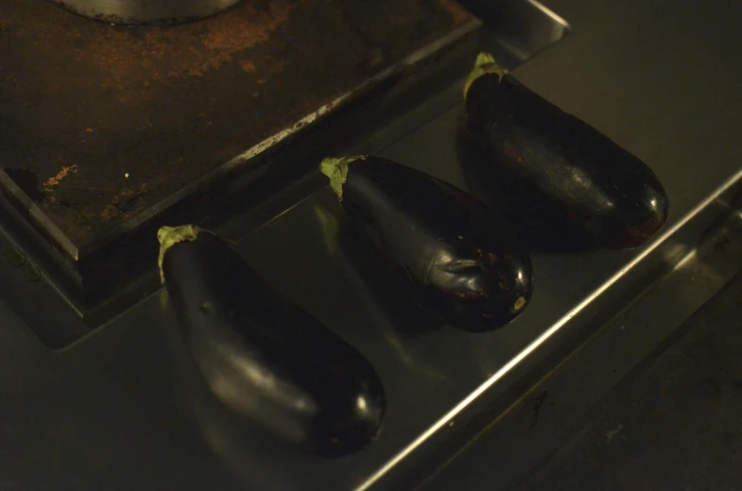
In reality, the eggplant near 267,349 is 8 cm wide.
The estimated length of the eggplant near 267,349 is 19 cm.
